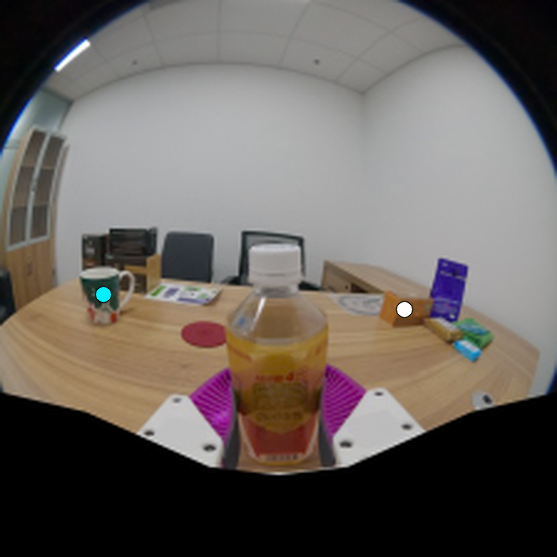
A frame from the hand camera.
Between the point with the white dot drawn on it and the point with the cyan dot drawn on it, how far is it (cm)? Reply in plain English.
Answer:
Roughly 65.0 cm in a straight line.
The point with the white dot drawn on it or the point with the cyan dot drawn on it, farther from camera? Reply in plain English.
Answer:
The point with the white dot drawn on it is deeper.
